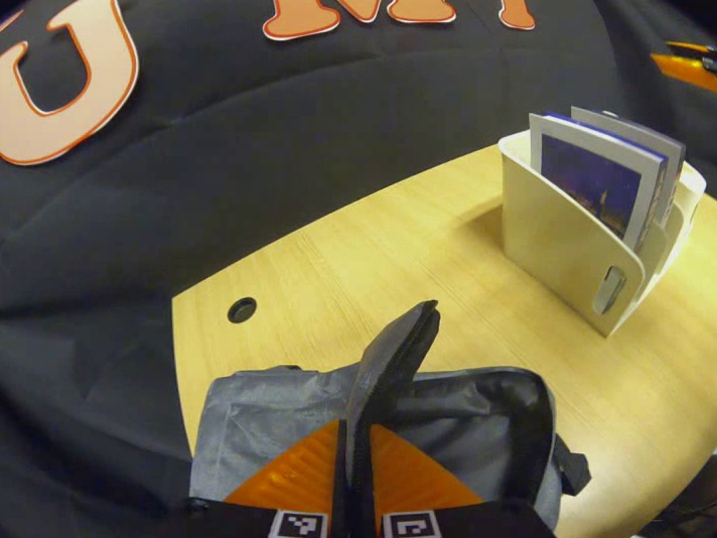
Point 314,518 has a depth from the camera of 5.8 centimetres.
The depth of point 433,403 is 28.0 centimetres.
The distance from the camera to point 475,209 exceeds that to point 315,423 by 26.5 centimetres.
The scene depth at point 332,502 is 7.1 centimetres.
The distance from the camera to point 248,236 is 58.8 centimetres.
